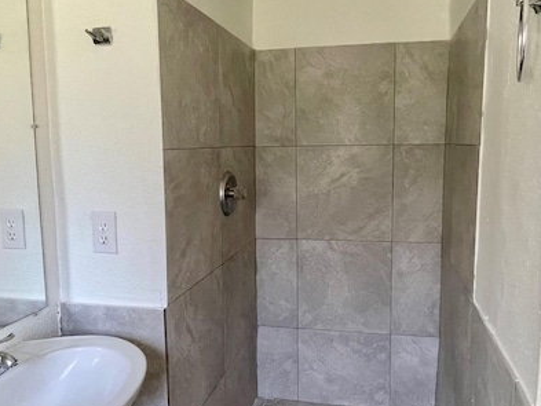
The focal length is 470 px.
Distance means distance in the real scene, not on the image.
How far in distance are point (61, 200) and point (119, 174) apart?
22 cm

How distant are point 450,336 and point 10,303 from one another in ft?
5.02

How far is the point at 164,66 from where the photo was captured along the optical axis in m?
1.34

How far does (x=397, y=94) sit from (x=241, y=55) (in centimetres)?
71

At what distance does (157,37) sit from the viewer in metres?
1.31

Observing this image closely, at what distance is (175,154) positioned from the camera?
4.63 feet

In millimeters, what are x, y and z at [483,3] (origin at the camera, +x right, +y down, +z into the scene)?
(625, -583, 1369)

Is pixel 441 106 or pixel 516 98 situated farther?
pixel 441 106

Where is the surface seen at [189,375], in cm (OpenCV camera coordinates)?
(-27, 57, 153)

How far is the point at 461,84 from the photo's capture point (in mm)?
1691

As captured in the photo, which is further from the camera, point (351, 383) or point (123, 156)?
point (351, 383)

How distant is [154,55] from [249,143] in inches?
35.3

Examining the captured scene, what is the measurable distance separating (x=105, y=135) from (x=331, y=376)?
5.26ft

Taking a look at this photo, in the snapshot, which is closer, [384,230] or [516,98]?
[516,98]

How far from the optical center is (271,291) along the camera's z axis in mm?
2313

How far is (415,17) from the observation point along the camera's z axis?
6.75ft

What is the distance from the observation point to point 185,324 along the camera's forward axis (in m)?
1.50

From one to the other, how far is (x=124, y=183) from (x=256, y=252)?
1.05 meters

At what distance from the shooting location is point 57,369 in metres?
1.25

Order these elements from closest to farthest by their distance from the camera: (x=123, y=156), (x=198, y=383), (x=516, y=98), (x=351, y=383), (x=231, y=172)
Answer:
1. (x=516, y=98)
2. (x=123, y=156)
3. (x=198, y=383)
4. (x=231, y=172)
5. (x=351, y=383)

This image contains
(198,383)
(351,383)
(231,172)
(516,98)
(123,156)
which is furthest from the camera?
(351,383)

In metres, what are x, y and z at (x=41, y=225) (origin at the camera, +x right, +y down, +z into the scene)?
(-0.68, 0.07, 1.40)

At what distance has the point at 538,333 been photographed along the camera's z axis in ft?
2.64
